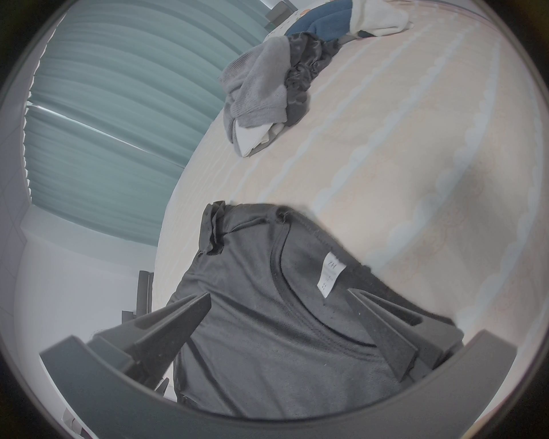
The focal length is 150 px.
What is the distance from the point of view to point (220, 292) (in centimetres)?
21.2

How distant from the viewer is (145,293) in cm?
153.2

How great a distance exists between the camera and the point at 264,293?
15.6cm

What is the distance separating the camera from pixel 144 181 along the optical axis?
4.327 feet

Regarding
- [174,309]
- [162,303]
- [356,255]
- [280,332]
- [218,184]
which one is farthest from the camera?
[162,303]

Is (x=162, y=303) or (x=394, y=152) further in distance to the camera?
(x=162, y=303)

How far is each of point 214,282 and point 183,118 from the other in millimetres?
1489

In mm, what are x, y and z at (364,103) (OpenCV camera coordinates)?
(109, -139, 132)

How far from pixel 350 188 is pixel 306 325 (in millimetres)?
130

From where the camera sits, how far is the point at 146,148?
108.8cm

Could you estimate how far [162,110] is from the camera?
35.95 inches

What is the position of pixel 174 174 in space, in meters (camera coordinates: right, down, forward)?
(-1.110, -0.500, 1.416)

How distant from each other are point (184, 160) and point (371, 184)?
5.616 feet

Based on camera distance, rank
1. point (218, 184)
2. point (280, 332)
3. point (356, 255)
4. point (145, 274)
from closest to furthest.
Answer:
point (356, 255) < point (280, 332) < point (218, 184) < point (145, 274)

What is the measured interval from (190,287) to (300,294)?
28.6 centimetres

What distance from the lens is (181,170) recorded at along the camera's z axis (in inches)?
55.64

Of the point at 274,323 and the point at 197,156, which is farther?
the point at 197,156

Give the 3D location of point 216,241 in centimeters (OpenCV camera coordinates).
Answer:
(-9.9, 3.7, 24.3)

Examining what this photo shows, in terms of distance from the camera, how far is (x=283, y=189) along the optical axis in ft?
0.609

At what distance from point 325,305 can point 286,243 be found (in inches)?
2.85

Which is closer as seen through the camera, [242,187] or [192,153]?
[242,187]

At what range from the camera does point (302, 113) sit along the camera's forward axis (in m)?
0.198

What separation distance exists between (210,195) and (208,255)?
0.591 ft
